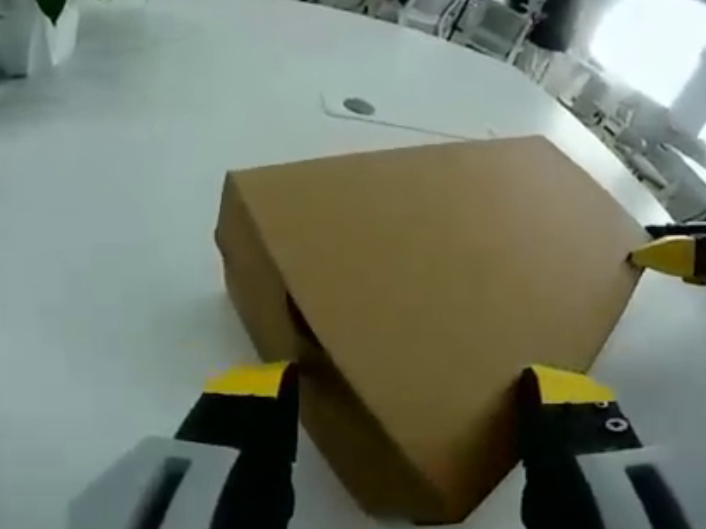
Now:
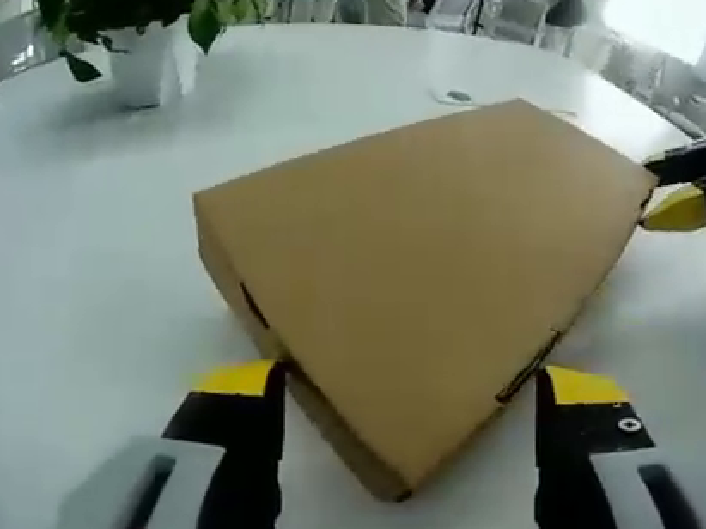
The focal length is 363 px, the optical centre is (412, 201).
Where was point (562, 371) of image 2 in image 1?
on the gripper
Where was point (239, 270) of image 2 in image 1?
moved
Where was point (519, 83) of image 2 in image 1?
[456, 99]
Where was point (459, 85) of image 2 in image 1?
[372, 90]
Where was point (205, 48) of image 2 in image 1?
[55, 18]
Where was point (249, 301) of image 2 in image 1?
moved
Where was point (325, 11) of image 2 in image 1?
out of view
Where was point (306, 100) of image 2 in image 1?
[165, 88]
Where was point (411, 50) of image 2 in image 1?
[340, 39]
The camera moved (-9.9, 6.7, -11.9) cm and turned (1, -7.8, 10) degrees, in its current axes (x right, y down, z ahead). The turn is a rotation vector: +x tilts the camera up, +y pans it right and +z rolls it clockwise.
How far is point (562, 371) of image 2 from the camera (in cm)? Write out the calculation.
In image 1: it moves with the camera, so can't triangulate
Depth ≈ 10.0 cm
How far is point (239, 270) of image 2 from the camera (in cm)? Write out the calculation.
In image 1: it moved, so can't triangulate
Depth ≈ 11.9 cm
